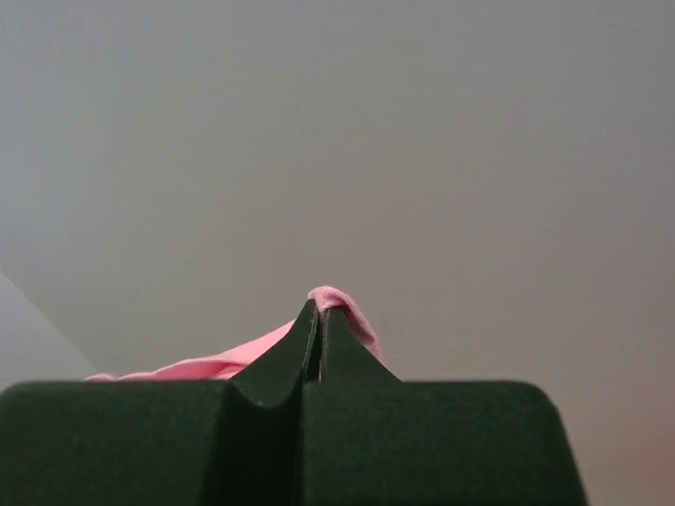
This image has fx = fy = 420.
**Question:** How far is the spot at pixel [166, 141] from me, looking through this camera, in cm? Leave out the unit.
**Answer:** 40.4

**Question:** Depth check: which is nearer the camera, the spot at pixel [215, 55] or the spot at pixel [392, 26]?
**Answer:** spot at pixel [392, 26]

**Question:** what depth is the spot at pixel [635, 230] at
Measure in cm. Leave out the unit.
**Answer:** 28.9

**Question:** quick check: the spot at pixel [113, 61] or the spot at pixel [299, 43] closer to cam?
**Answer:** spot at pixel [299, 43]

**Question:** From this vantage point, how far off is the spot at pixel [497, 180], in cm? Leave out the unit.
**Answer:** 30.8

